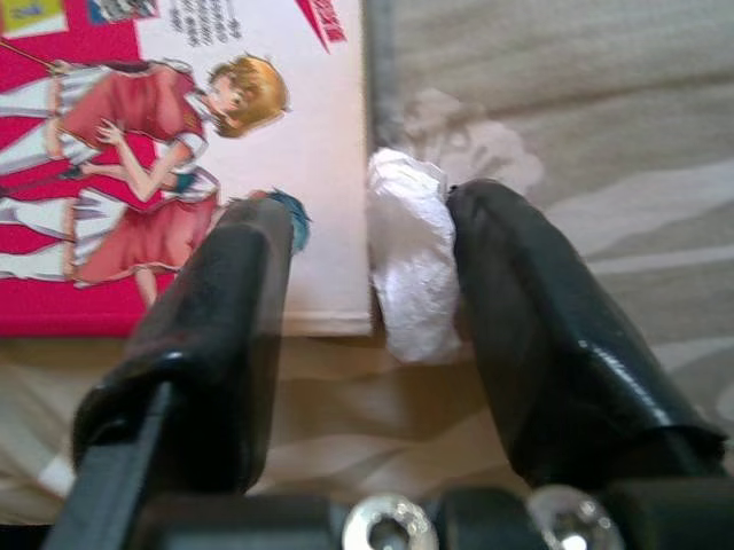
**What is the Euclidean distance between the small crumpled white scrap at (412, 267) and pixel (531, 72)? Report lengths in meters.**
approx 0.058 m

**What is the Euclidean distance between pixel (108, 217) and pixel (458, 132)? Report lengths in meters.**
approx 0.100 m

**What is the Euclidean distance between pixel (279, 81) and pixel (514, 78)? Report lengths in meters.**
approx 0.060 m

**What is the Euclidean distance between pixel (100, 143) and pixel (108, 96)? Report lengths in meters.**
approx 0.014 m

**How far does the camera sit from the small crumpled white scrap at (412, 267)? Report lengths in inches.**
About 4.2 in from the camera.

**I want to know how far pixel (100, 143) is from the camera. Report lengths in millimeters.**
132 mm from the camera.

